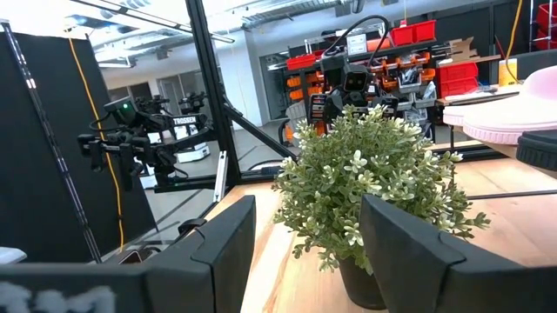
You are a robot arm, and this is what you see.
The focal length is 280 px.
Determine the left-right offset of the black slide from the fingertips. right by 21.3 cm
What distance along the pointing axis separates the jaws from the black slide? 13.3 cm
